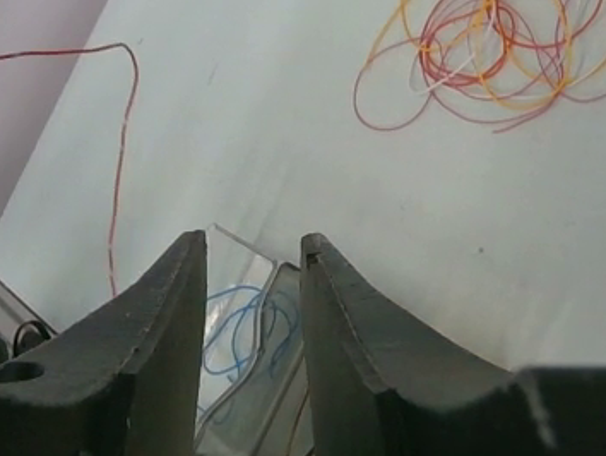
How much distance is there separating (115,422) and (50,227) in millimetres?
749

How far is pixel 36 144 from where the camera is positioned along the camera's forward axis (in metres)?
0.87

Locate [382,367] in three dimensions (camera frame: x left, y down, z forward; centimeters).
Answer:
(-0.9, 1.5, 7.7)

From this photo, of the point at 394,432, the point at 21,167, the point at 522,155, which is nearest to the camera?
the point at 394,432

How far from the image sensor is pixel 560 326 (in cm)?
43.8

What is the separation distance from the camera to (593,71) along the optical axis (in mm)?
464

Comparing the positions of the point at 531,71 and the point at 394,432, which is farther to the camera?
the point at 531,71

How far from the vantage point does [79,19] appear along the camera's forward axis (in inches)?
33.02

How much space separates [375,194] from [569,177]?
14.3cm

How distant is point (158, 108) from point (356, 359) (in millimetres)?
660

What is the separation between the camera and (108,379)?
0.226 feet

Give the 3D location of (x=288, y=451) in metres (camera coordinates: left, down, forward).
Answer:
(0.012, 0.165, 0.516)

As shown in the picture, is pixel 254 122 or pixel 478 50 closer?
pixel 478 50

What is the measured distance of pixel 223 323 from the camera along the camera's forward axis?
58.0 centimetres

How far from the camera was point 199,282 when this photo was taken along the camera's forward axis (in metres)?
0.12

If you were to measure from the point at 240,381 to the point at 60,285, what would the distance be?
0.905 feet

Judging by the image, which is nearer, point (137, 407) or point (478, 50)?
point (137, 407)

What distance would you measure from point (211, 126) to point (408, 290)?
270 millimetres

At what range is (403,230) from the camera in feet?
1.68

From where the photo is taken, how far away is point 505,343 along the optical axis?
1.486ft

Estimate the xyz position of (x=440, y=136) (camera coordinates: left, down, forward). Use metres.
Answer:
(-0.104, -0.070, 0.514)

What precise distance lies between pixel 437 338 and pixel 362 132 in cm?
47.5

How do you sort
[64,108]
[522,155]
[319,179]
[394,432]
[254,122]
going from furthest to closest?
[64,108], [254,122], [319,179], [522,155], [394,432]
